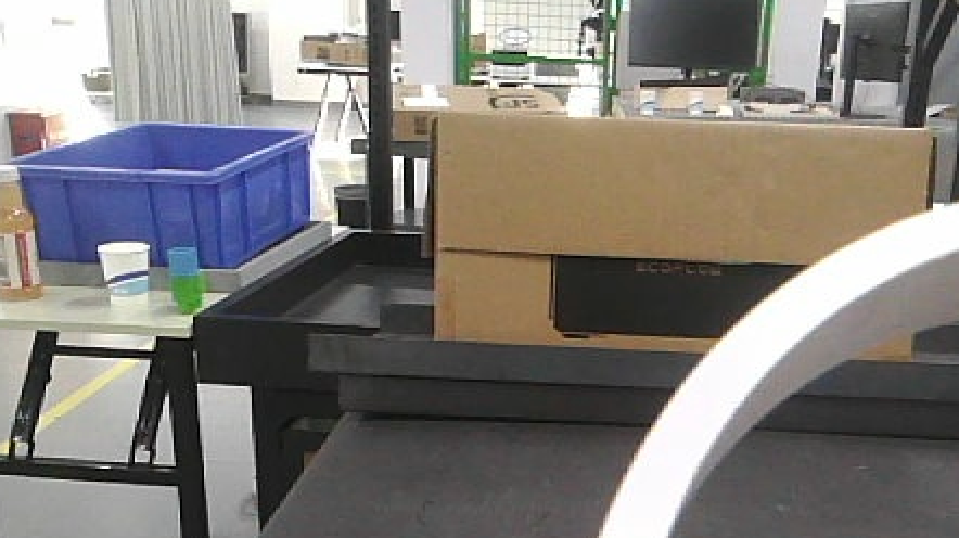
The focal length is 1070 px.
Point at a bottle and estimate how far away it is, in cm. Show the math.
Position in the image: (16, 235)
Opposite edges: (0, 165), (20, 298)
Span in pixels = sqrt((20 - 0)**2 + (298 - 165)**2) = 134 px
Real span ~ 20.1 cm
Distance from the camera = focal length * real span / span in pixels = 1070 * 20.1 / 134 = 160.5 cm
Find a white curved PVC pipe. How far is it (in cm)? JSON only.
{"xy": [816, 335], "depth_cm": 12.3}
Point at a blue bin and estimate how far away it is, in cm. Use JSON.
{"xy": [165, 189], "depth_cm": 171.6}
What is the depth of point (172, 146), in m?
2.149
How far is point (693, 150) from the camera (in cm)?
102.5
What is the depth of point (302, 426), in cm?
164.1
